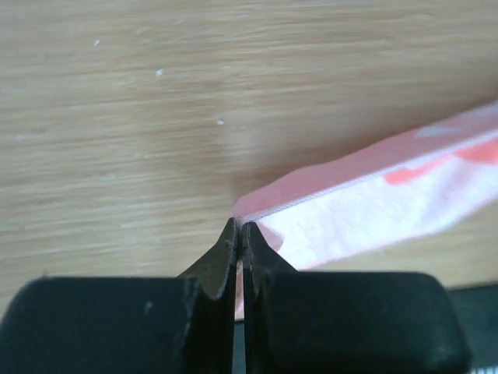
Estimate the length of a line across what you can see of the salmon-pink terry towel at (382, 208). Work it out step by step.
Actual size: about 10.9 cm
Edges: (363, 150), (394, 241)
Apparent size = sqrt((394 - 363)^2 + (241 - 150)^2) = 96 px
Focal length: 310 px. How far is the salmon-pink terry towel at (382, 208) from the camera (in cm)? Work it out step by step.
Depth = focal length * actual size / apparent size = 310 * 10.9 / 96 = 35.2 cm
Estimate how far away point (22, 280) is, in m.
0.308
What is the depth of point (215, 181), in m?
0.316
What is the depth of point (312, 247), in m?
0.327
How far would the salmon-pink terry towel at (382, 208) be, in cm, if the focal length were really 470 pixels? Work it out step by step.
Depth = focal length * actual size / apparent size = 470 * 10.9 / 96 = 53.4 cm
